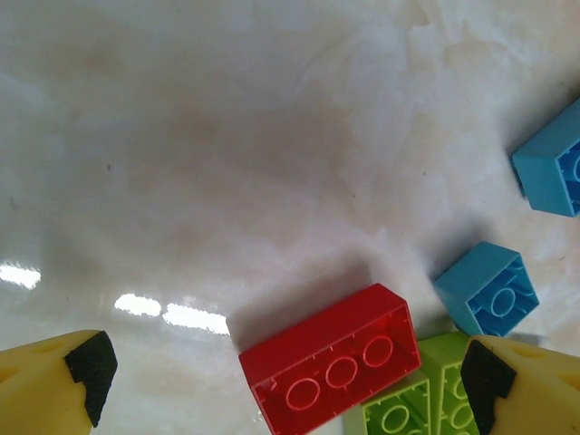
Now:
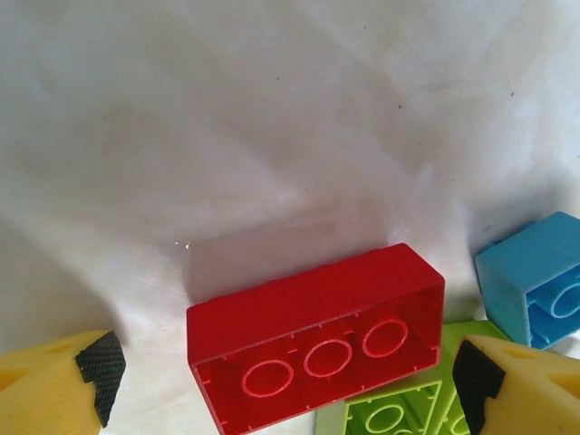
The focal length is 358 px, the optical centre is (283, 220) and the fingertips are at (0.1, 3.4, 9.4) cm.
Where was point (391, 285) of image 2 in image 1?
[373, 311]
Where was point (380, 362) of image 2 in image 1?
[379, 371]
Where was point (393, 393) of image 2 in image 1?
[395, 394]
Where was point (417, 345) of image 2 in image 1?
[402, 353]
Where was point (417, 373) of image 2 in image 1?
[408, 375]
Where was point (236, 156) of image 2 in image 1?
[256, 246]
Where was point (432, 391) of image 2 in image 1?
[424, 388]
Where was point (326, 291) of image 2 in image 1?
[331, 324]
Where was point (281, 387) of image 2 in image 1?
[313, 400]
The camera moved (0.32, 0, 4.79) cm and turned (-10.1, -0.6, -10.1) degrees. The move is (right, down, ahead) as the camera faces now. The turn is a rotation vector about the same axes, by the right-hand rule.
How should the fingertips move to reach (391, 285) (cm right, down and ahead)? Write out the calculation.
Same point in image 1: (373, 311)
Lens distortion: small
Corrected for the turn = (373, 311) rotated by (10.1, 0.6, 10.1) degrees = (363, 261)
Shift in x = 363 - 391 = -28 px
Pixels from centre = 363 - 283 = 80 px
Depth = (focal length × move right - pixels from centre × move ahead) / shift = (358 × 0.32 - 80 × 4.79) / (-28) = (114.56 - 383.2) / (-28) = -268.64 / (-28) = 9.6 cm
Right of the camera = (x - centre x) × depth / focal length = (391 - 283) × 9.6 / 358 = 2.9 cm
Down from the camera = (y - centre y) × depth / focal length = (285 - 220) × 9.6 / 358 = 1.7 cm
Offset = (right, down, depth) - fingertips = (2.9, 1.7, 9.6) - (0.1, 3.4, 9.4) = (2.8, -1.7, 0.2) cm
Would closing now pinch that exact spot? maybe
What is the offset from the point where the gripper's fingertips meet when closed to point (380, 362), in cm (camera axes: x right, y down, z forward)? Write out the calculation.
Same point in image 1: (379, 371)
Lens distortion: small
Corrected for the turn = (379, 371) rotated by (10.1, 0.6, 10.1) degrees = (356, 315)
Shift in y = 315 - 362 = -47 px
Pixels from centre = 315 - 220 = 95 px
Depth = (focal length × move down - pixels from centre × move ahead) / shift = (358 × 0 - 95 × 4.79) / (-47) = (0 - 455.05) / (-47) = -455.05 / (-47) = 9.7 cm
Right of the camera = (x - centre x) × depth / focal length = (380 - 283) × 9.7 / 358 = 2.6 cm
Down from the camera = (y - centre y) × depth / focal length = (362 - 220) × 9.7 / 358 = 3.8 cm
Offset = (right, down, depth) - fingertips = (2.6, 3.8, 9.7) - (0.1, 3.4, 9.4) = (2.5, 0.4, 0.3) cm
Would closing now pinch that exact spot? maybe
